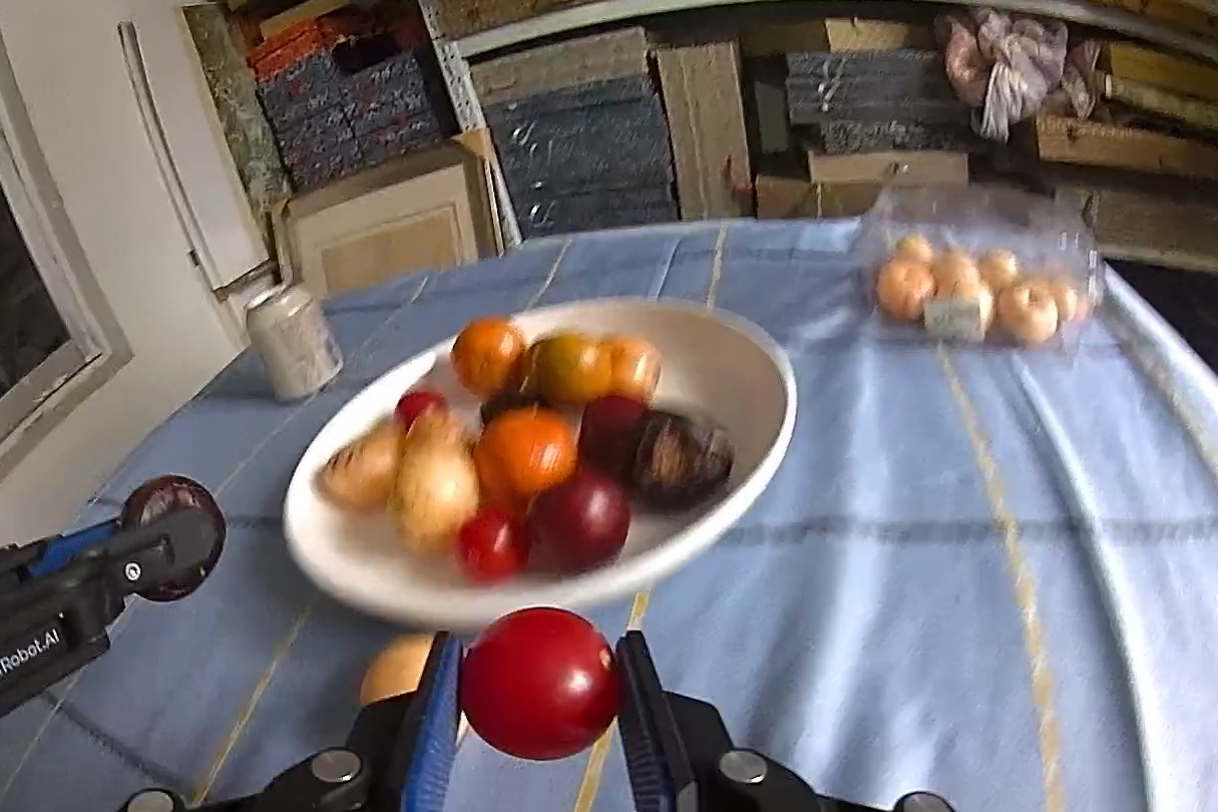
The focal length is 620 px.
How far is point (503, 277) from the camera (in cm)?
57.6
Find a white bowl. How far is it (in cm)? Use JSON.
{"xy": [726, 370], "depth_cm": 31.0}
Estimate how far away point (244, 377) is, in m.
0.572
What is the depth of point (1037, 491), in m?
0.210
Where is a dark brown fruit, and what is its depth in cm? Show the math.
Pixel: (682, 465)
Opposite edges: (669, 510), (692, 419)
Size in pixels = sqrt((692 - 669)**2 + (510 - 419)**2) = 94 px
Actual size ~ 3.8 cm
Depth = focal length * actual size / size in pixels = 620 * 3.8 / 94 = 25.1 cm
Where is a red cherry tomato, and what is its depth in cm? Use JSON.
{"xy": [536, 691], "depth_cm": 11.0}
